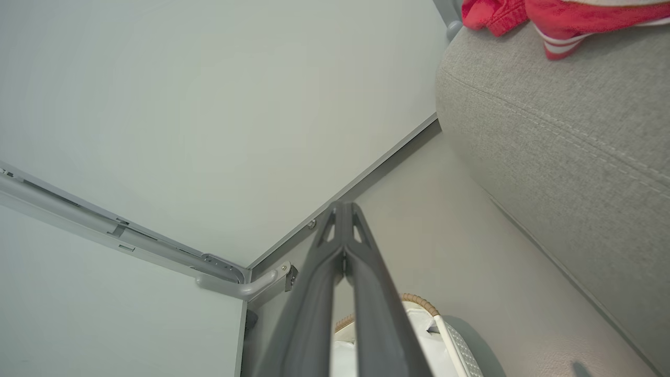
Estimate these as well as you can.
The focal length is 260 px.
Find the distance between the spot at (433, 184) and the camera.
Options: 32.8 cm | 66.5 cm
66.5 cm
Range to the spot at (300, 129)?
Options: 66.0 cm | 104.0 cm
66.0 cm
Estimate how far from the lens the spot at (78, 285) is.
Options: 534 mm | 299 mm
534 mm
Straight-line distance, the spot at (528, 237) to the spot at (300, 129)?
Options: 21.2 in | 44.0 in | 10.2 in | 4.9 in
21.2 in
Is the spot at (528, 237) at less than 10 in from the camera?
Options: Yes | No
No
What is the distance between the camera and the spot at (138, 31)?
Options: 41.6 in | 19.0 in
19.0 in
